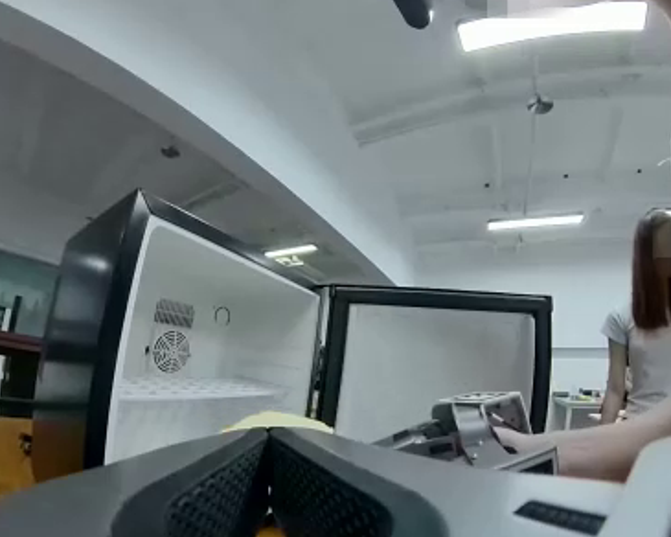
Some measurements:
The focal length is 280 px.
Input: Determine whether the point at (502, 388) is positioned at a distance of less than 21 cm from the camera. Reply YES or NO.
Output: NO
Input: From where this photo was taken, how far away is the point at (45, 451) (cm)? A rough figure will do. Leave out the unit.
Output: 21
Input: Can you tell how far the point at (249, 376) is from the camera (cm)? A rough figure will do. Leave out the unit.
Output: 56
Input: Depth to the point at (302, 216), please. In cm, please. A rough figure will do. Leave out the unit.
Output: 225
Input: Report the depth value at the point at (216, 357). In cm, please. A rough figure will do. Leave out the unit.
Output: 55
